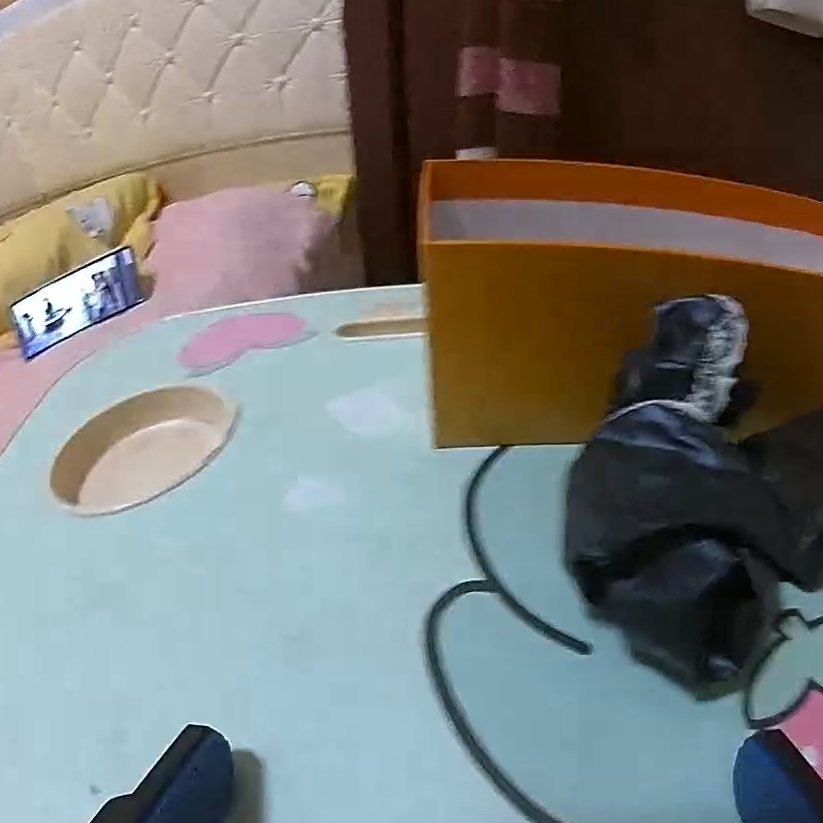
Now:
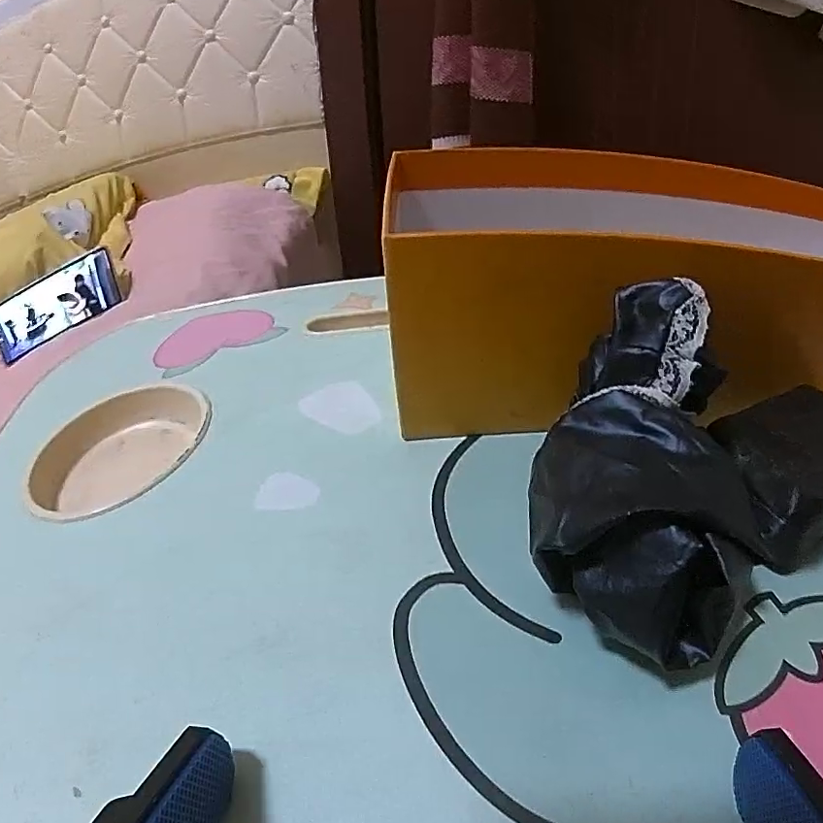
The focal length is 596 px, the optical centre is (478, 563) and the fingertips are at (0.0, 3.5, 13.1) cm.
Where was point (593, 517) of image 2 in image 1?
[629, 529]
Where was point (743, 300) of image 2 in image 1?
[775, 318]
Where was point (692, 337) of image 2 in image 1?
[729, 354]
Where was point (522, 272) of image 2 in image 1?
[558, 283]
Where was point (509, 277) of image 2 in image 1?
[544, 287]
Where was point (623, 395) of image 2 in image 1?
[659, 409]
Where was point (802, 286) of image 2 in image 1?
out of view
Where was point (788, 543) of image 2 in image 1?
[815, 560]
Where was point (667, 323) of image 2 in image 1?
[702, 339]
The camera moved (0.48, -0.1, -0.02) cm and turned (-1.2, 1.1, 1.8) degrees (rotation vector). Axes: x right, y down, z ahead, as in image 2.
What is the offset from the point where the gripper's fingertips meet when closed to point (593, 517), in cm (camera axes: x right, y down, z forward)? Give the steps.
In image 1: (629, 529)
Lens distortion: too large to triangulate
Estimated depth ≈ 11.1 cm
Right of the camera = (x − centre x) × depth / focal length = (593 − 478) × 11.1 / 596 = 2.1 cm
Down from the camera = (y − centre y) × depth / focal length = (517 − 563) × 11.1 / 596 = -0.9 cm
Offset = (right, down, depth) − fingertips = (2.1, -0.9, 11.1) − (0.0, 3.5, 13.1) = (2.1, -4.4, -2.0) cm
If I closed now, would that point be between the fingertips? no
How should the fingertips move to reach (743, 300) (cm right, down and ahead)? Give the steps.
In image 1: (775, 318)
Lens distortion: too large to triangulate
Estimated depth ≈ 14.8 cm
Right of the camera ≈ 7.7 cm
Down from the camera ≈ -7.6 cm
Offset = (right, down, depth) − fingertips = (7.7, -7.6, 14.8) − (0.0, 3.5, 13.1) = (7.7, -11.1, 1.7) cm
If I closed now, would that point be between the fingertips? no
